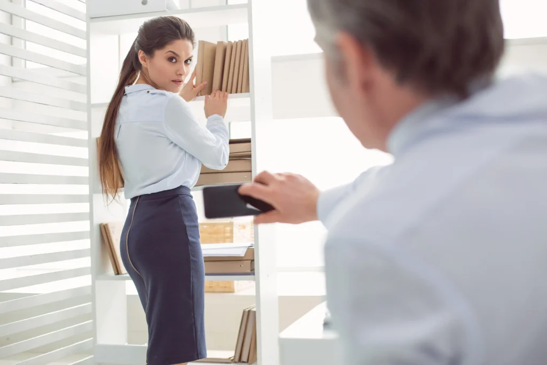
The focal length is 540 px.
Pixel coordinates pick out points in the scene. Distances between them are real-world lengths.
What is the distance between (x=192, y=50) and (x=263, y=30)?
397 mm

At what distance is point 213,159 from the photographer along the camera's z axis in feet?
6.70

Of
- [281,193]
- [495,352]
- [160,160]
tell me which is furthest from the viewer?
[160,160]

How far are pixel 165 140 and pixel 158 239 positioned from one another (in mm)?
370

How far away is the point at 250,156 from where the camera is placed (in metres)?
2.32

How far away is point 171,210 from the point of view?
1.99 metres

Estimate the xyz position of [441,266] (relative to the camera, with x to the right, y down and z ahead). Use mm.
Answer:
(101, 51, 326)

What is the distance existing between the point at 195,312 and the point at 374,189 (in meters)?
1.68

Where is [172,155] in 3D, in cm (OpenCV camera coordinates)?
(-38, -10, 203)

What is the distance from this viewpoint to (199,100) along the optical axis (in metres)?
2.39

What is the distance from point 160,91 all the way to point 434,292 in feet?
6.07

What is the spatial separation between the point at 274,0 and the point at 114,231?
163 centimetres

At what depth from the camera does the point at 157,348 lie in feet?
6.26

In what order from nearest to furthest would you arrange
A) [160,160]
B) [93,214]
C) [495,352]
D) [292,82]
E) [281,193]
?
1. [495,352]
2. [281,193]
3. [160,160]
4. [93,214]
5. [292,82]

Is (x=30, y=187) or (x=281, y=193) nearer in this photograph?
(x=281, y=193)

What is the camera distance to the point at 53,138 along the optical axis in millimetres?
2578

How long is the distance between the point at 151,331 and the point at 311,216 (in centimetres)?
136

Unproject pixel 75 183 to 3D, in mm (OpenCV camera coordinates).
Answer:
(-984, 5, 2697)

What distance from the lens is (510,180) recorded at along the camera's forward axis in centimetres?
34

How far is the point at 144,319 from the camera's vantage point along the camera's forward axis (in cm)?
295

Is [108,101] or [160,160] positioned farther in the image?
[108,101]

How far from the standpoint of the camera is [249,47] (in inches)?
88.7
